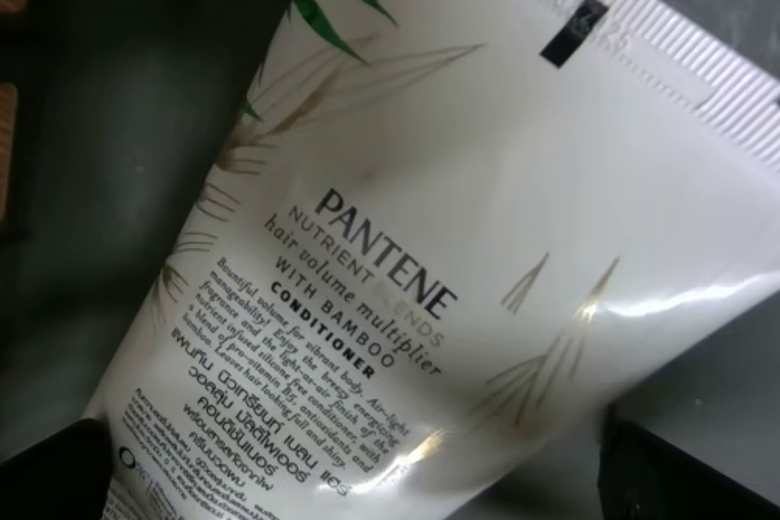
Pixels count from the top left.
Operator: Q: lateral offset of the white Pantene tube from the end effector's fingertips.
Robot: Right by 2.5 centimetres
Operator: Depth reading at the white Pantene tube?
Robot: Approx. 7.0 centimetres
